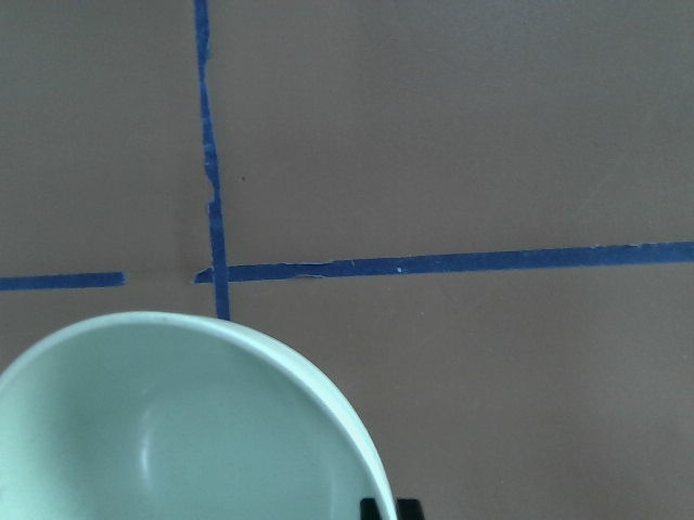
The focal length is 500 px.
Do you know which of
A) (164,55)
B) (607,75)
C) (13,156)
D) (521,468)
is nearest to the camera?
(607,75)

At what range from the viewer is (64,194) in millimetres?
345

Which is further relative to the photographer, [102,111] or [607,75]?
[102,111]

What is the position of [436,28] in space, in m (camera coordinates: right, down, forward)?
(0.047, -0.124, 0.270)

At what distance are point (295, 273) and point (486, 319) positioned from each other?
0.370 feet

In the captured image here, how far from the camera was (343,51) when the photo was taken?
0.28 meters

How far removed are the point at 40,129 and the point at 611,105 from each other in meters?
0.36

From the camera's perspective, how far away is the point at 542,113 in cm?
25.8

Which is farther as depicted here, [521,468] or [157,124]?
[157,124]

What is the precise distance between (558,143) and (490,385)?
132mm

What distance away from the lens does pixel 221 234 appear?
31.3 cm

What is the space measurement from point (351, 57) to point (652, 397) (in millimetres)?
240

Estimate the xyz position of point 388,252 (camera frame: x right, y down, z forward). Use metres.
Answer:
(0.023, -0.003, 0.284)

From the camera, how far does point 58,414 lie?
7.26 inches

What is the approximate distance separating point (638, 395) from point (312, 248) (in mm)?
189

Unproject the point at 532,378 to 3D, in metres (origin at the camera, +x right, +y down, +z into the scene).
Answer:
(0.098, 0.064, 0.266)

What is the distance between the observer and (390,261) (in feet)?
0.93

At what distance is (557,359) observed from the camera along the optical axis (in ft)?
0.86

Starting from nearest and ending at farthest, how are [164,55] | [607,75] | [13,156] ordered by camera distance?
[607,75] → [164,55] → [13,156]

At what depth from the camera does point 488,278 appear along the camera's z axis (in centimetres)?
27.0

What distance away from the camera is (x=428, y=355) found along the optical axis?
0.922 ft

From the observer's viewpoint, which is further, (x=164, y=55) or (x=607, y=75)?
(x=164, y=55)

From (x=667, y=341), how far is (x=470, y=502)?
5.29 inches
